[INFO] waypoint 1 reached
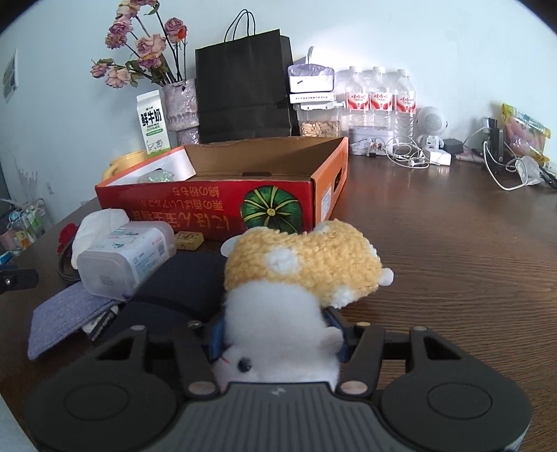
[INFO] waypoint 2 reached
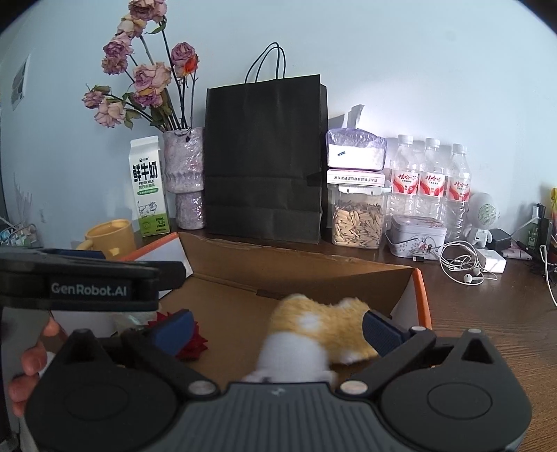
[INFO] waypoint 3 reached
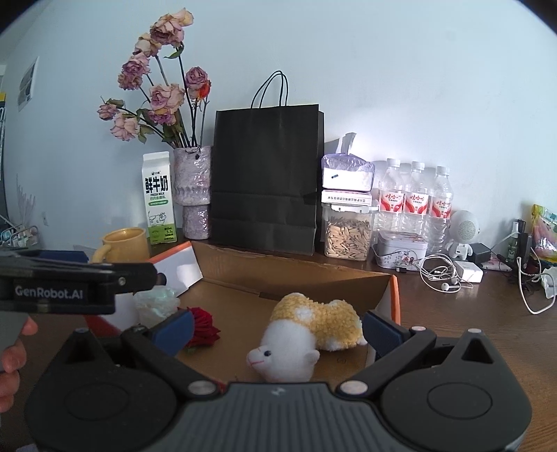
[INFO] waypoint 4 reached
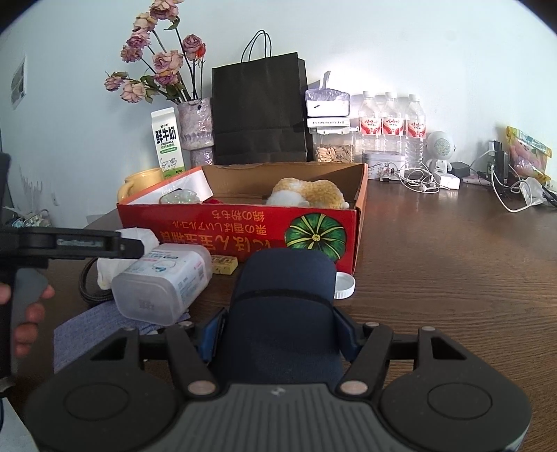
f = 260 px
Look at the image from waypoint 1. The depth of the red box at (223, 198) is 23.9 centimeters.
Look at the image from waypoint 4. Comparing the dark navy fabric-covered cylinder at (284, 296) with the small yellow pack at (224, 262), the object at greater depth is the small yellow pack.
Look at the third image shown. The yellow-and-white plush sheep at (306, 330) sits 24.7 centimeters from the camera.
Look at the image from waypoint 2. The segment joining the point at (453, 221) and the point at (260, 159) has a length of 42.8 centimeters.
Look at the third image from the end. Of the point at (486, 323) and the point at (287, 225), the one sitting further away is the point at (287, 225).
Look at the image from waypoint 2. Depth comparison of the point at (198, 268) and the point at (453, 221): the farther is the point at (453, 221).
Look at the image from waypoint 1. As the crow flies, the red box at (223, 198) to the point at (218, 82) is 52.2 centimeters.
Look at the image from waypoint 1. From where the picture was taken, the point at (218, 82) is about 56.4 centimeters away.
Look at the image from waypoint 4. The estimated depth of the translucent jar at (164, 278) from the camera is 18.1 centimeters.
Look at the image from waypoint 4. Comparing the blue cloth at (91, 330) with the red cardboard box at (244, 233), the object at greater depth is the red cardboard box.
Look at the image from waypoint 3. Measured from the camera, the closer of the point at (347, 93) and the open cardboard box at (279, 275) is the open cardboard box at (279, 275).
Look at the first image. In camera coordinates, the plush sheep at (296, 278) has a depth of 13.6 centimeters.
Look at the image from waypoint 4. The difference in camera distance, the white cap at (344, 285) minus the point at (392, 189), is -27.4 centimeters.
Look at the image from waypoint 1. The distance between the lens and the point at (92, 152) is 92.9 centimeters.
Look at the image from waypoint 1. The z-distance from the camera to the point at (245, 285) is 12.9 centimeters.
